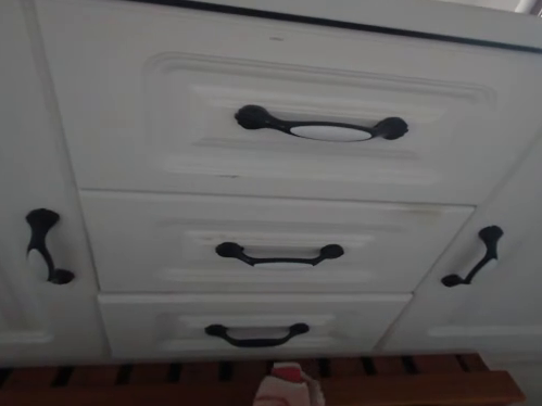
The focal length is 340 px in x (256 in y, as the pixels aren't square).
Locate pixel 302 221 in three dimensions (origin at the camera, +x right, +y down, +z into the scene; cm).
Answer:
(3.4, 2.3, 36.3)

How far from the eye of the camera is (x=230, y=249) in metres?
0.379

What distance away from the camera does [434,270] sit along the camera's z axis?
454mm

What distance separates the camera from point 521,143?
290mm

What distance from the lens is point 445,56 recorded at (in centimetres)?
21.3

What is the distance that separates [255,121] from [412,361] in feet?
2.383

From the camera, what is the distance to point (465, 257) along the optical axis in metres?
0.434

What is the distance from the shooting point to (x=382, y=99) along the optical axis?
24.0cm

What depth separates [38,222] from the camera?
1.084 ft

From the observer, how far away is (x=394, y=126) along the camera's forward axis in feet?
0.837

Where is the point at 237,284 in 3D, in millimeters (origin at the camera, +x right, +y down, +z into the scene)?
(-38, 124, 446)

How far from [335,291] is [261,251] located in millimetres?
149

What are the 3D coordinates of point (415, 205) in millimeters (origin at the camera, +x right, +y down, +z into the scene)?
(152, 2, 356)

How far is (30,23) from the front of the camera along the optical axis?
0.619 ft

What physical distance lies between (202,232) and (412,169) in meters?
0.224
